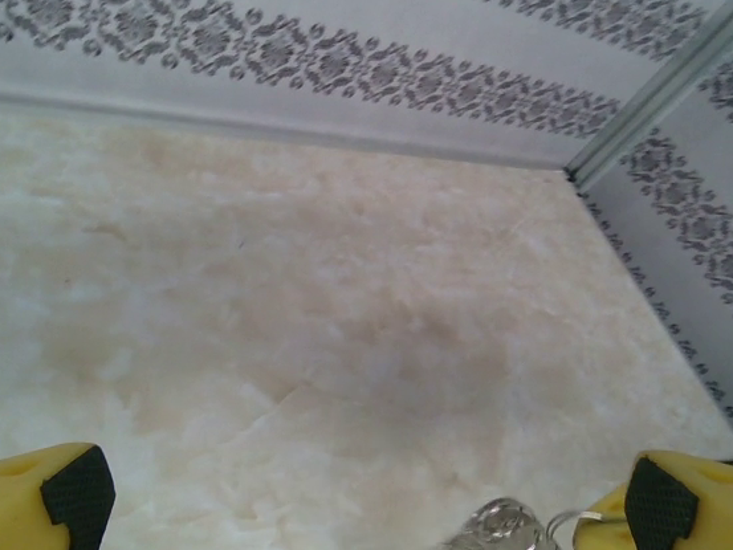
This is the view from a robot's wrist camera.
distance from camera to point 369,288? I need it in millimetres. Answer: 454 millimetres.
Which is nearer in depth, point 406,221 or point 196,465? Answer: Point 196,465.
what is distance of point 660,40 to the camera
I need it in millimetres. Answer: 636 millimetres.
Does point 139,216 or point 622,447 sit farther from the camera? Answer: Point 622,447.
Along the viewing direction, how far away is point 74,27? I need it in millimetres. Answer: 399 millimetres.
